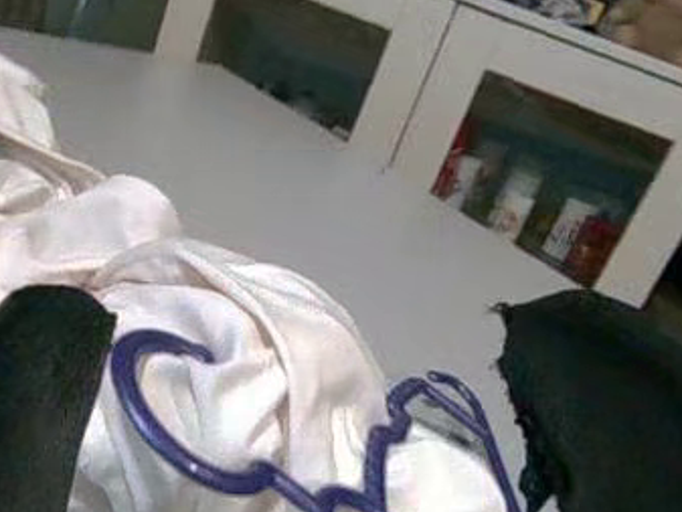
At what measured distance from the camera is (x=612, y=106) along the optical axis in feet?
3.59

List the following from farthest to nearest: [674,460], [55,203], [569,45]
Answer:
[569,45] → [55,203] → [674,460]

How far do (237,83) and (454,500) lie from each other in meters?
0.75

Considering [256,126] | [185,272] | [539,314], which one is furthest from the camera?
[256,126]

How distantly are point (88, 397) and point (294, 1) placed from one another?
113.4cm

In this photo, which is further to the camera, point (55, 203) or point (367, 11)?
point (367, 11)

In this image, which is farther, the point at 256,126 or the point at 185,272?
the point at 256,126

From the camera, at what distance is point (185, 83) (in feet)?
2.83

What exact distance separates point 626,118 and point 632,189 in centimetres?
11.7

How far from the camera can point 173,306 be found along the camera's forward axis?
251mm

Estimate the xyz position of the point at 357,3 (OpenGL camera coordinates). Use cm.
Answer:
(2.0, 34.7, -112.0)

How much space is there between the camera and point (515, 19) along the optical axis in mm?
1086

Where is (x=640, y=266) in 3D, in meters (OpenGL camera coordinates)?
(0.401, -0.012, -1.155)

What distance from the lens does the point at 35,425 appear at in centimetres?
7.8

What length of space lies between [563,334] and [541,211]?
3.888 ft

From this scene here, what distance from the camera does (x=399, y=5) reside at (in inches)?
43.73

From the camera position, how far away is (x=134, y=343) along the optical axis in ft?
0.72

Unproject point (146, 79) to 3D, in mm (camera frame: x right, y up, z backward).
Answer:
(-199, 180, -816)

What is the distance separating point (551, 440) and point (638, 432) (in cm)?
1.8

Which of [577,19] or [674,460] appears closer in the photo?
[674,460]

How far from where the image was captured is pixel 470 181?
1250mm

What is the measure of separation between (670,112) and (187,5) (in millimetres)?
669

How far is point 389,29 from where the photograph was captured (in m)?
1.12
